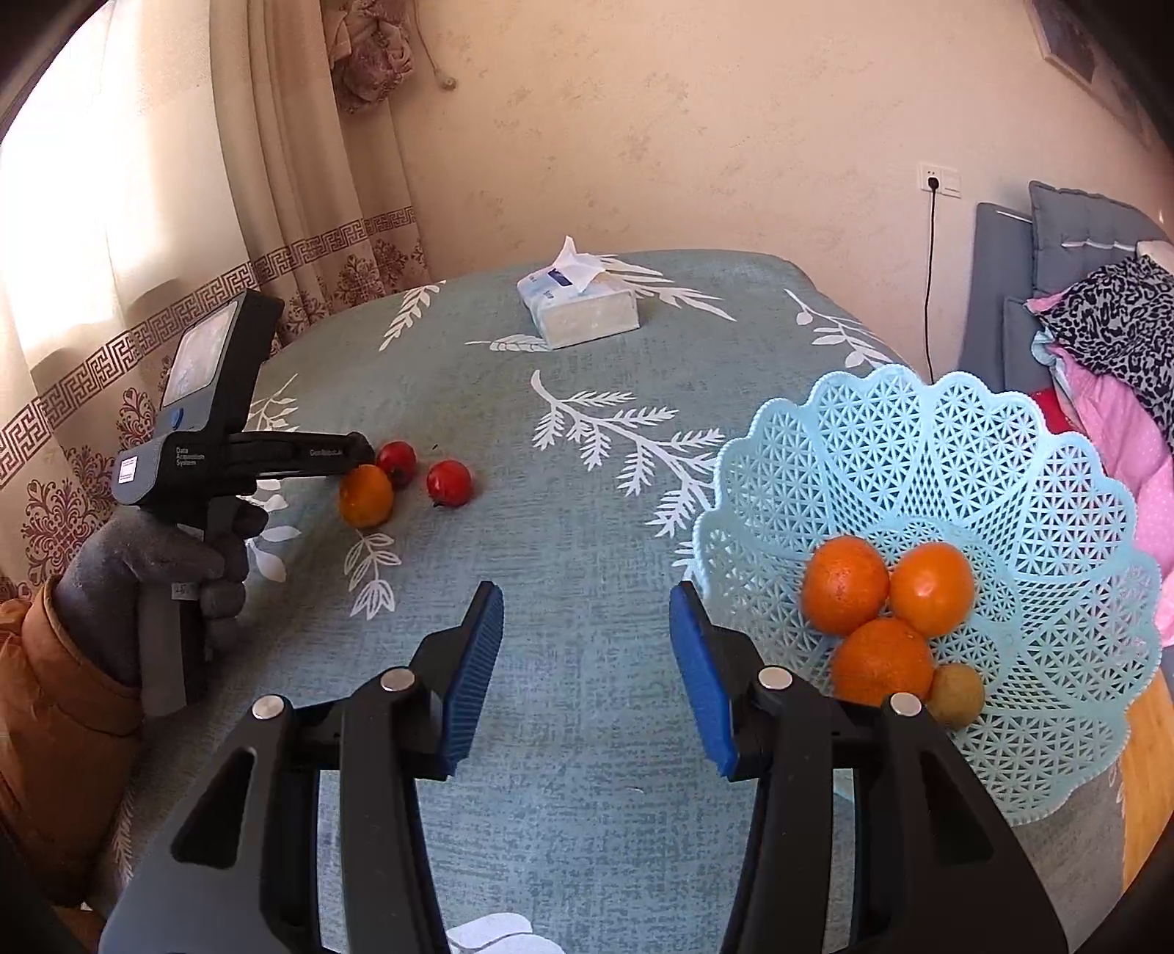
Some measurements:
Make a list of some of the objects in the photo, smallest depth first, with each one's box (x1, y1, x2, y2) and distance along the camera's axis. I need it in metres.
- orange fruit: [831, 617, 934, 706]; 0.113 m
- orange fruit: [889, 542, 975, 638]; 0.120 m
- orange fruit: [800, 536, 889, 636]; 0.138 m
- red tomato: [426, 459, 473, 507]; 0.250 m
- white tissue pack: [517, 237, 639, 349]; 0.377 m

